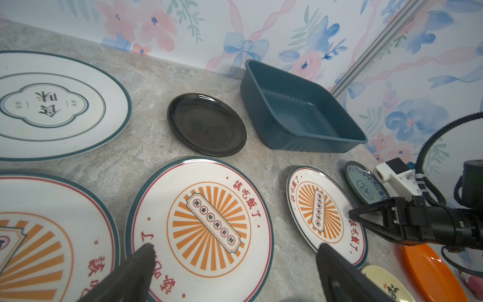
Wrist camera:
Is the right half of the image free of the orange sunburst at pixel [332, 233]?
no
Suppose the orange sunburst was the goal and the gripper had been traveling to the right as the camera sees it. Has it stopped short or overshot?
stopped short
